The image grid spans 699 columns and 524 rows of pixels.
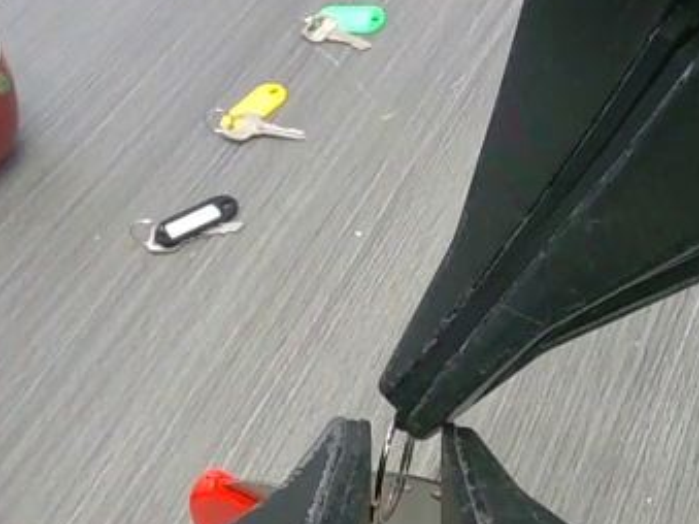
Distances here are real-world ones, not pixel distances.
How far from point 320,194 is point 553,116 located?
0.36 meters

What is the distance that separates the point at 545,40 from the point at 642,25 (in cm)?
1.4

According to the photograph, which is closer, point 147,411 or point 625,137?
point 625,137

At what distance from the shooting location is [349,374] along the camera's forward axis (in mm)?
372

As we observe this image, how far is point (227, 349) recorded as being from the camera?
0.40m

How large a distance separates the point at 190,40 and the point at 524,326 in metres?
0.52

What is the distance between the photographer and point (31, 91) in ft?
1.92

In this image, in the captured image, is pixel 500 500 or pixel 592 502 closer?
pixel 500 500

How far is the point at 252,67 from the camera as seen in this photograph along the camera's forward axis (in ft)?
1.81

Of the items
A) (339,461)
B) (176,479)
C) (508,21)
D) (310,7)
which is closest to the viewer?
(339,461)

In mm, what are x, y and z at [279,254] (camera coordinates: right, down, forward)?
(-36, -3, 433)

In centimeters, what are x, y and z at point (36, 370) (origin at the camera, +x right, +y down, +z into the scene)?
(-15.6, 5.5, 41.5)

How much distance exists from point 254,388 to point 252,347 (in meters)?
0.02

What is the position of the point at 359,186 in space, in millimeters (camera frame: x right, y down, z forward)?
(7, -41, 456)

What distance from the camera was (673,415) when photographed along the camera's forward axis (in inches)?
12.72

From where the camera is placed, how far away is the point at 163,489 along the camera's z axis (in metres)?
0.35

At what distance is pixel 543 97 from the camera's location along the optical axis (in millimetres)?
104

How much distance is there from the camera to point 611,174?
0.10m

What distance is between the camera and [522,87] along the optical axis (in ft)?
0.35

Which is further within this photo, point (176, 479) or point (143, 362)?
point (143, 362)

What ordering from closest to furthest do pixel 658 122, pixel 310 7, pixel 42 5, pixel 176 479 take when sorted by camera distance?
pixel 658 122
pixel 176 479
pixel 310 7
pixel 42 5

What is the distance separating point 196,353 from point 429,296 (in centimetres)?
28.7

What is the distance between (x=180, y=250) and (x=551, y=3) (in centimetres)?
37.3
